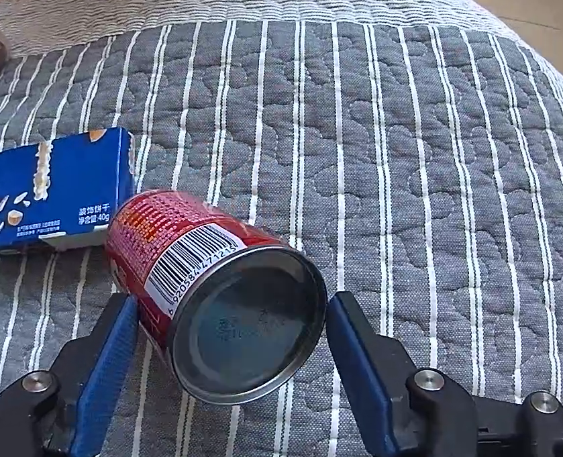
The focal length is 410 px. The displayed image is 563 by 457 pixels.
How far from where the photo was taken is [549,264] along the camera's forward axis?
176 millimetres

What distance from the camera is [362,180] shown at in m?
0.200

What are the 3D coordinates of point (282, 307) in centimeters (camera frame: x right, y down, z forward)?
(0.0, 2.3, 12.0)

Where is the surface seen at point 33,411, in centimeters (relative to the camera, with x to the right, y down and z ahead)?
(-4.4, 3.5, 6.1)

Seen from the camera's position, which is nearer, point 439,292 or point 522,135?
point 439,292

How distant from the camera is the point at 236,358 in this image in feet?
0.388

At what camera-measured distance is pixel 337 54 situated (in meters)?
0.224

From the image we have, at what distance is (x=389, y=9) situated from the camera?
9.47 inches

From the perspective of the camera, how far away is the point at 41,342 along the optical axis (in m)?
0.184

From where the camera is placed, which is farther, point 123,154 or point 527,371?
point 123,154

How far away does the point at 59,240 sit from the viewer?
184 mm

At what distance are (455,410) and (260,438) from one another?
4.58 inches

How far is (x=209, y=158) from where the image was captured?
8.44 inches

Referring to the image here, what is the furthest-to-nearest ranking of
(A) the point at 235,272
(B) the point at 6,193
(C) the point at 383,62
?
(C) the point at 383,62 > (B) the point at 6,193 > (A) the point at 235,272

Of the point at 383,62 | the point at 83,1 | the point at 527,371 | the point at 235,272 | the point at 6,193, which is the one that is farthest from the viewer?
the point at 83,1

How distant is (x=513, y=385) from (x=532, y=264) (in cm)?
5.9

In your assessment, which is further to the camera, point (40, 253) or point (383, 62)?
point (383, 62)

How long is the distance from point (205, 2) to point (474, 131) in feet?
0.635

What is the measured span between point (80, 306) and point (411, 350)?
16.0 cm

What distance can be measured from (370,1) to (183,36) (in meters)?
0.127

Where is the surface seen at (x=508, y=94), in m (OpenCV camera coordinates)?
(0.136, -0.075, 0.208)

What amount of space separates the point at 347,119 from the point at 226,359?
0.475 ft

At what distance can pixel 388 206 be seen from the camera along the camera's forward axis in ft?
0.642
